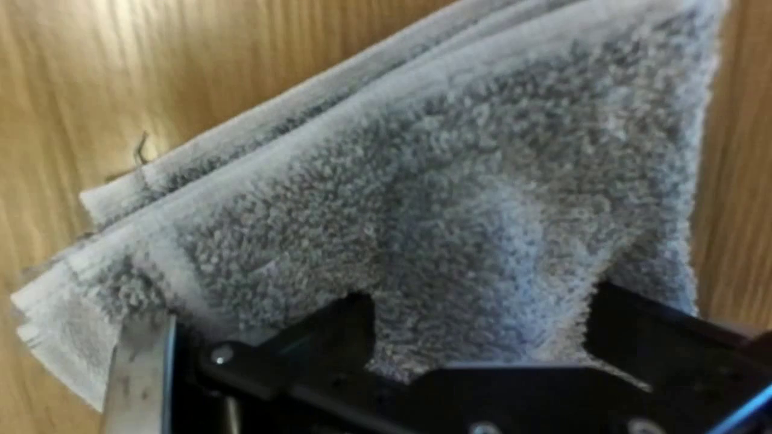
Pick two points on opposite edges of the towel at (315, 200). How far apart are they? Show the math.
Real size ≈ 16.8 cm
Edges: (92, 222), (698, 165)
Size in pixels = √((698 - 92)² + (222 - 165)²) = 609 px
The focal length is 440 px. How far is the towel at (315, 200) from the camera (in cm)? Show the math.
Depth = focal length · real size / size in pixels = 440 · 16.8 / 609 = 12.1 cm
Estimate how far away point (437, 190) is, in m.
0.125
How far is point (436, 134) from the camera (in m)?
0.118
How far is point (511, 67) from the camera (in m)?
0.113
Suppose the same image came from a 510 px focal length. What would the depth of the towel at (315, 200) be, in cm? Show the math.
Depth = focal length · real size / size in pixels = 510 · 16.8 / 609 = 14.1 cm
